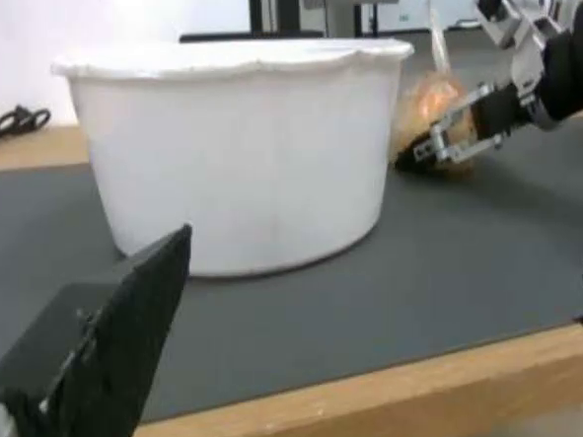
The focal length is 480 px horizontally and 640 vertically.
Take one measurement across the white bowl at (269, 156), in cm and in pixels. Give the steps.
Actual size ≈ 18.0 cm
Edges: (92, 164), (387, 151)
Size in the image = √((387 - 92)² + (164 - 151)²) = 295 px
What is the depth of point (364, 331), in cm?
24.6
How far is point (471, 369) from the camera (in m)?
0.227
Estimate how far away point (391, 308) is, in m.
0.263
